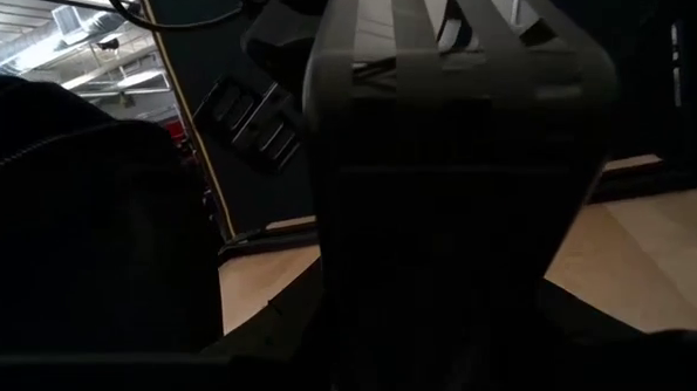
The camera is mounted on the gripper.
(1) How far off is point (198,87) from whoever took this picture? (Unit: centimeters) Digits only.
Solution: 137.2
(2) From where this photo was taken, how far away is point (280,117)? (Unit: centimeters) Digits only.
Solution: 21.3
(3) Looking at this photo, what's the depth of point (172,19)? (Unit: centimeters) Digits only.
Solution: 132.6
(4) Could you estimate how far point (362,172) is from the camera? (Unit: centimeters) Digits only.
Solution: 6.3
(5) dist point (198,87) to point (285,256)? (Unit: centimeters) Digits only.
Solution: 98.5
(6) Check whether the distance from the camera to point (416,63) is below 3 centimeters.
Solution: Nope.
